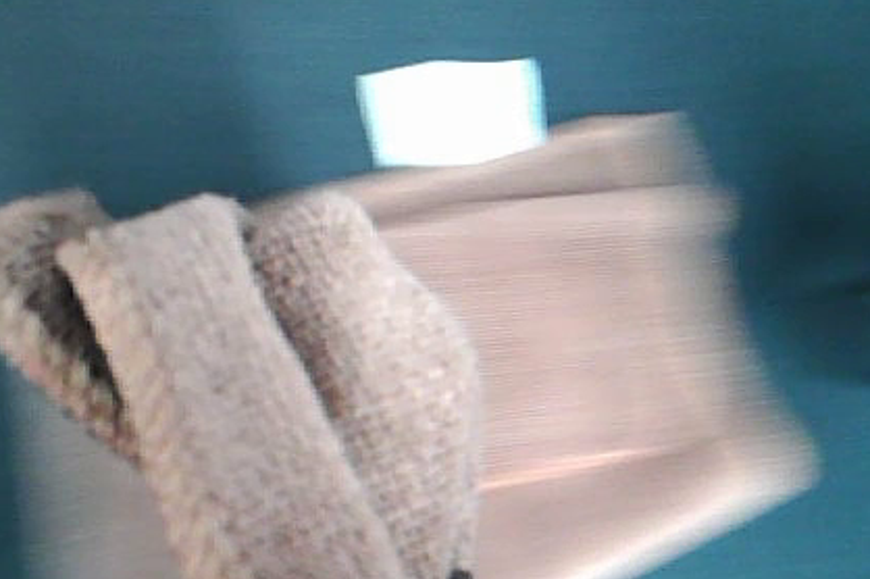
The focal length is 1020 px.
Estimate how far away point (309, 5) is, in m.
0.282
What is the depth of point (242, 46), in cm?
27.5
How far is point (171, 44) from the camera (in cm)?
26.9
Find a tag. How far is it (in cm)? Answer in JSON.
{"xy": [450, 107], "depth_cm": 29.5}
